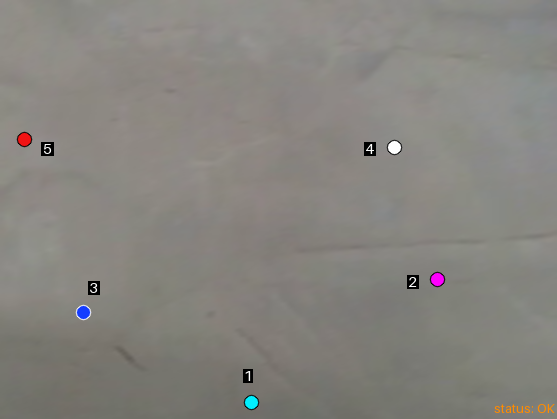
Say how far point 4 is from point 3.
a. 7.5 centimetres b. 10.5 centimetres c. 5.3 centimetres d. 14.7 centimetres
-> a
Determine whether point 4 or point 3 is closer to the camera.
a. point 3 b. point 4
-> a
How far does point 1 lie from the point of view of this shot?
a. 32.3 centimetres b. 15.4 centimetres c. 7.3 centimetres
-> b
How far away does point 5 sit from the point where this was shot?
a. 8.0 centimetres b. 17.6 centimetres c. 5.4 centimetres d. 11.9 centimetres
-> b
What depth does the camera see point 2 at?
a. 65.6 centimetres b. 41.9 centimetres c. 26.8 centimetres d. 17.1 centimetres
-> d
